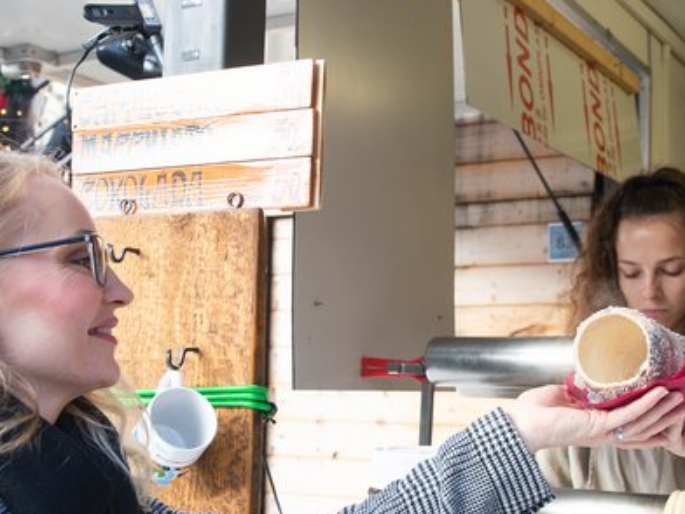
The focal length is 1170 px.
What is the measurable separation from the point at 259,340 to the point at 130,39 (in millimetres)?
811

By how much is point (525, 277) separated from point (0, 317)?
3.87 metres

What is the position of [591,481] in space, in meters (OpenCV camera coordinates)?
(0.56, 0.51, 2.60)

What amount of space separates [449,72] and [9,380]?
2332 millimetres

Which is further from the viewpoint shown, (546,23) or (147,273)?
(546,23)

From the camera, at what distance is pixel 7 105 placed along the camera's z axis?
5383 mm

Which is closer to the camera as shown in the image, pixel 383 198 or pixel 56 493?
pixel 56 493

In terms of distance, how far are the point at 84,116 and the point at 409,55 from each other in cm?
126

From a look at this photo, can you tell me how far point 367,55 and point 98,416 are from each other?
170 centimetres

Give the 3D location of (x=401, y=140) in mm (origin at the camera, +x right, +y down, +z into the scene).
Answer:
(157, -306, 3124)

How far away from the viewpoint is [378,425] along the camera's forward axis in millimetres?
4577

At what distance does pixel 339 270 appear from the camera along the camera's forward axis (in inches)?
108

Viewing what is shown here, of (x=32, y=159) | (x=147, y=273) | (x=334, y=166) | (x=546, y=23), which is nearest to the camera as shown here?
(x=32, y=159)

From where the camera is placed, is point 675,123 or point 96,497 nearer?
point 96,497

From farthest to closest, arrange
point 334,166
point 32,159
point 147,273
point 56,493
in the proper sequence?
point 334,166, point 147,273, point 32,159, point 56,493

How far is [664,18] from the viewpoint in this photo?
4.95 m

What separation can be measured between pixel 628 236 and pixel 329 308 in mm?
787

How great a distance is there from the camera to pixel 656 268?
2801 mm

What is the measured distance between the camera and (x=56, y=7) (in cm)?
400

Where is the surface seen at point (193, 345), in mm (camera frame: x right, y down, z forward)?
(-265, 158, 2082)

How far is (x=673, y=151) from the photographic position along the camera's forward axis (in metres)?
5.11

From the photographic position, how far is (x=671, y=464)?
256cm

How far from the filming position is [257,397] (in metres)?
2.00
